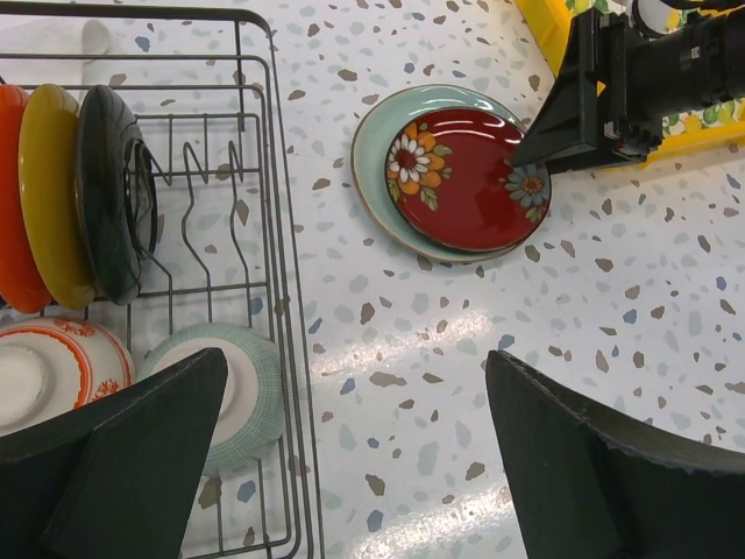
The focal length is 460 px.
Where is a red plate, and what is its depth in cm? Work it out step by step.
Pixel: (456, 186)
Edges: (387, 179), (550, 179)
Span in pixels = 550 - 387 = 163 px
True span ≈ 16.3 cm
Distance = focal length * true span / span in pixels = 460 * 16.3 / 163 = 46.0 cm
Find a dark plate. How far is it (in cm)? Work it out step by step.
Pixel: (118, 204)
Edges: (104, 86), (128, 302)
Span in pixels = sqrt((128 - 104)^2 + (302 - 86)^2) = 217 px
True span ≈ 14.2 cm
Distance = focal length * true span / span in pixels = 460 * 14.2 / 217 = 30.1 cm
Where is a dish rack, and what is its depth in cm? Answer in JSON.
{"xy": [205, 189], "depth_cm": 41.5}
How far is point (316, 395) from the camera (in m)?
0.370
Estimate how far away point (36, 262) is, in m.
0.255
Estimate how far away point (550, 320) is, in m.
0.425
